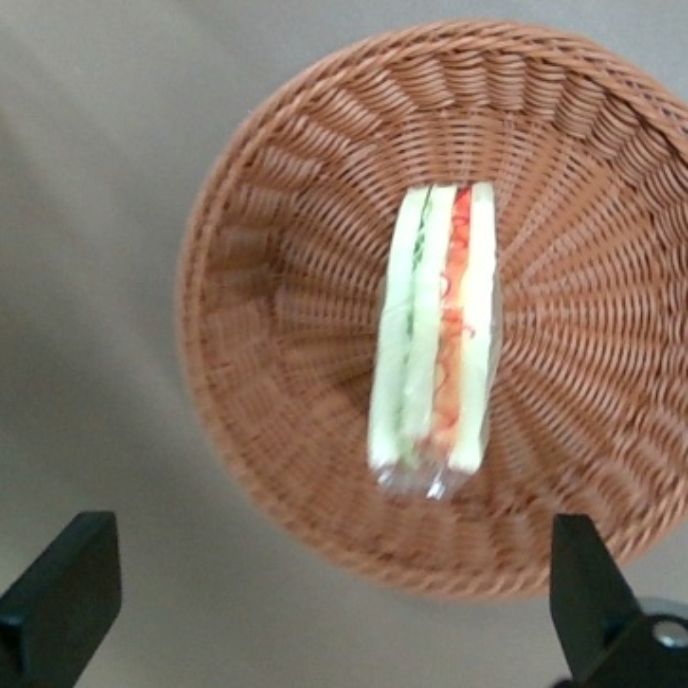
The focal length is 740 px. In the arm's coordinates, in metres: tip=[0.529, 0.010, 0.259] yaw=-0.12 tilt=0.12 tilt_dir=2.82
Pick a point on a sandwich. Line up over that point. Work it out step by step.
Sandwich: pixel (434, 340)
Going straight down, the gripper lands at: (406, 359)
Gap right in the picture: about 0.011 m
Gap up in the picture: about 0.007 m
Picture right, in the arm's axes = (cos(yaw), sin(yaw)) = (cos(-0.12), sin(-0.12)) = (0.993, -0.120)
Picture up, in the arm's axes = (-sin(yaw), cos(yaw)) = (0.120, 0.993)
Move = gap right * picture right + gap up * picture up = 0.011 * (0.993, -0.120) + 0.007 * (0.120, 0.993) = (0.012, 0.006) m
New position = tip + move = (0.529, 0.010) + (0.012, 0.006) = (0.541, 0.016) m
Distance to move = sqrt(0.012^2 + 0.006^2) = 0.013 m
Lined up already (within 0.02 m)? 0.013 < 0.02, so yes
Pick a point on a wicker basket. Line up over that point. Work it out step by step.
Wicker basket: pixel (647, 317)
Going straight down, the gripper lands at: (406, 359)
Gap right in the picture: about 0.120 m
Gap up in the picture: about 0.003 m
Picture right, in the arm's axes = (cos(yaw), sin(yaw)) = (cos(-0.12), sin(-0.12)) = (0.993, -0.120)
Picture up, in the arm's axes = (-sin(yaw), cos(yaw)) = (0.120, 0.993)
Move = gap right * picture right + gap up * picture up = 0.120 * (0.993, -0.120) + 0.003 * (0.120, 0.993) = (0.120, -0.011) m
New position = tip + move = (0.529, 0.010) + (0.120, -0.011) = (0.649, -0.001) m
Distance to move = sqrt(0.120^2 + (-0.011)^2) = 0.121 m
Lined up already (within 0.02 m)? 0.121 >= 0.02, so no
